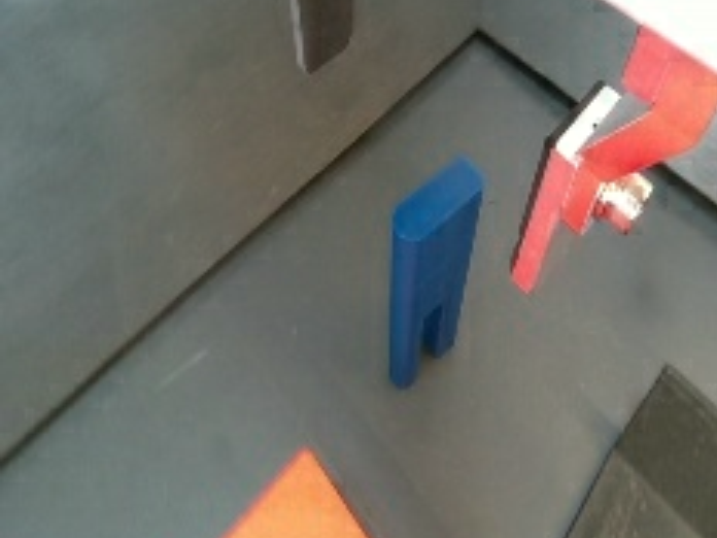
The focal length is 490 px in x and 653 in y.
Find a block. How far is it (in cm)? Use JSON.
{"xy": [434, 227], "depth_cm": 17.9}
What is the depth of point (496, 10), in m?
0.375
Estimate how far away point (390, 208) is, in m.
0.311
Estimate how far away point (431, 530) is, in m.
0.226
